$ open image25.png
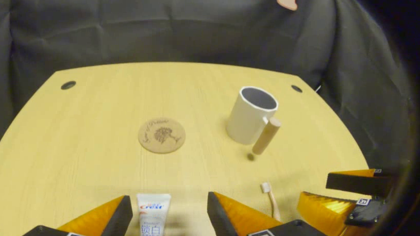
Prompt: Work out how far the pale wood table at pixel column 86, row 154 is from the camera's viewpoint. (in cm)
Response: 23.4 centimetres.

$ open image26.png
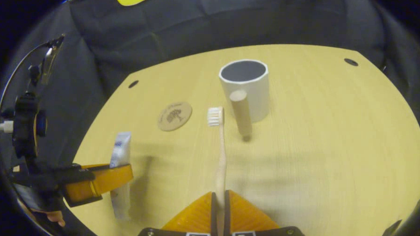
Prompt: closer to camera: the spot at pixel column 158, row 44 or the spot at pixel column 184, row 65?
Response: The spot at pixel column 184, row 65.

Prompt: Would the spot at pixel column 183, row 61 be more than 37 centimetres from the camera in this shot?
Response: Yes.

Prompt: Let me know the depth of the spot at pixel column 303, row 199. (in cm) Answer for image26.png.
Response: 14.3 centimetres.

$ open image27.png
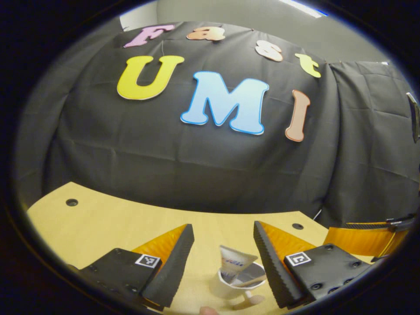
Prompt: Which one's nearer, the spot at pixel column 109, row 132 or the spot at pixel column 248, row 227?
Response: The spot at pixel column 248, row 227.

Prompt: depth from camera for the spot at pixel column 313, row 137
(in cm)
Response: 72.4 centimetres.

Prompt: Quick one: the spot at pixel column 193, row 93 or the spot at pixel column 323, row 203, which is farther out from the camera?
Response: The spot at pixel column 323, row 203.

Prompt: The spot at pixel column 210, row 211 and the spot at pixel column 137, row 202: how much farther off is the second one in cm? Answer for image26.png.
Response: 11.4 centimetres.

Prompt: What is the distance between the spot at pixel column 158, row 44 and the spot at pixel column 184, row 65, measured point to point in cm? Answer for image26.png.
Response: 31.7 centimetres.

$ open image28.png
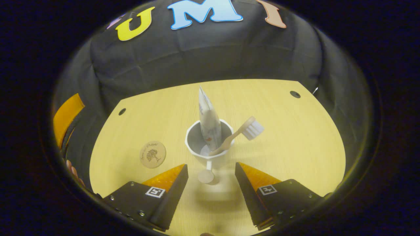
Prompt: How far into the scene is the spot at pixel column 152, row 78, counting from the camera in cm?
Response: 54.5 centimetres.

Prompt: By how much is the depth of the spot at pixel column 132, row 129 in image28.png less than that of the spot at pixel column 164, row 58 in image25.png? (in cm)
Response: 41.0 centimetres.

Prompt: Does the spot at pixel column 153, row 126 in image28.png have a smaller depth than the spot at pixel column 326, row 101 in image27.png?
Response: Yes.

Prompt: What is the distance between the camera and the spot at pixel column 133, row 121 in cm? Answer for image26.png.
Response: 38.7 centimetres.

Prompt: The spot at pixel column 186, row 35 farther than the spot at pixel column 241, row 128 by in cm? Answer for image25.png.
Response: 35.4 centimetres.

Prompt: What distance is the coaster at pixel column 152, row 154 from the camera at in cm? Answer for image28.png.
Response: 24.7 centimetres.

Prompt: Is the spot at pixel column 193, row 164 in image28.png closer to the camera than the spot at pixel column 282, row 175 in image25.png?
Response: Yes.

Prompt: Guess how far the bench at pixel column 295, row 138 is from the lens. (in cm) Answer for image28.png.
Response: 21.6 centimetres.

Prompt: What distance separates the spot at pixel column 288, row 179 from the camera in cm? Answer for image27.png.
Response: 73.8 centimetres.

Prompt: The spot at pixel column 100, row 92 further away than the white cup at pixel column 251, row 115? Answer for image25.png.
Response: Yes.

